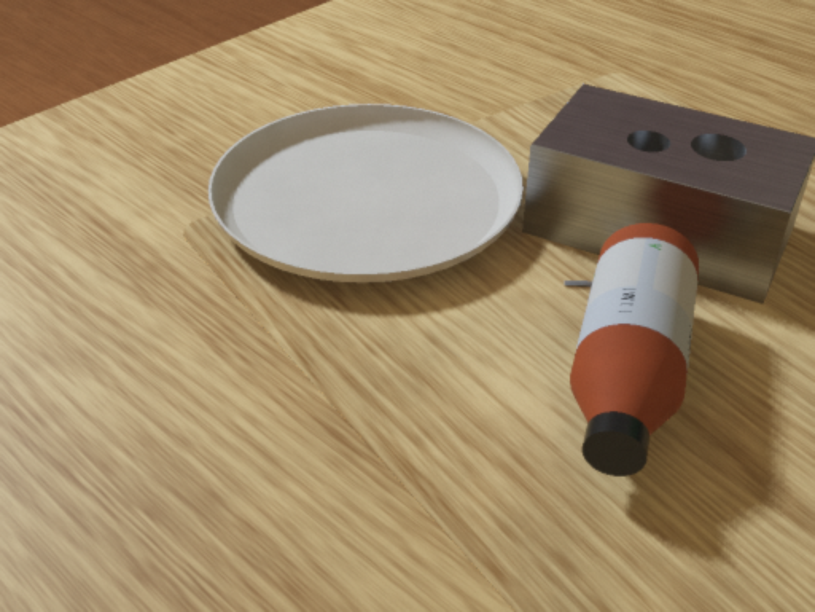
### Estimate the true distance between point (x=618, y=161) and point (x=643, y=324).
13.9 centimetres

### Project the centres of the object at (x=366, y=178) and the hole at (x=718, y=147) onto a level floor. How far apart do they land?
22.1 centimetres

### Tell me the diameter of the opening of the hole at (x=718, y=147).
3.3 centimetres

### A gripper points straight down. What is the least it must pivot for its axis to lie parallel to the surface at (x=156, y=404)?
90 deg

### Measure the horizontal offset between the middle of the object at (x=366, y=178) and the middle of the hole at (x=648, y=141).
17.9 centimetres

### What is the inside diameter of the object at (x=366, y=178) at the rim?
20.6 centimetres

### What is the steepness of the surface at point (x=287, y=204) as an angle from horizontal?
0 deg

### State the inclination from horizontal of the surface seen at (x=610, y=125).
0 deg

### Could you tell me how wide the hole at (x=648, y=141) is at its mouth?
2.7 centimetres

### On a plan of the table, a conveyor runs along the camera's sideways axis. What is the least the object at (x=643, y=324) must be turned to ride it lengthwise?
73 deg

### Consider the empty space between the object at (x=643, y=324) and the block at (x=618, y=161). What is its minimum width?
2.7 centimetres

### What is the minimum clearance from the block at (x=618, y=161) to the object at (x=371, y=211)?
0.4 centimetres

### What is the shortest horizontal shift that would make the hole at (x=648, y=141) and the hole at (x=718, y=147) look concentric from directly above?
4.2 centimetres

